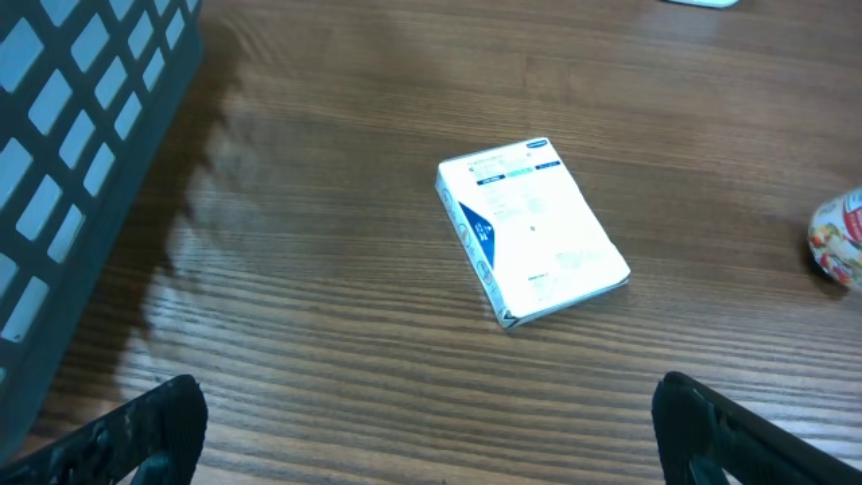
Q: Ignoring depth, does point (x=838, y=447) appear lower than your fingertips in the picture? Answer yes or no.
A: Yes
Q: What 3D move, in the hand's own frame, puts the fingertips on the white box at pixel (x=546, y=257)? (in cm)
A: 6.5 centimetres right, 4.5 centimetres down and 15.0 centimetres forward
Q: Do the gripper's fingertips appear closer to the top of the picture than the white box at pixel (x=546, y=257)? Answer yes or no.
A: No
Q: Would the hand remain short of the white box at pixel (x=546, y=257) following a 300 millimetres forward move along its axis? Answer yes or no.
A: No
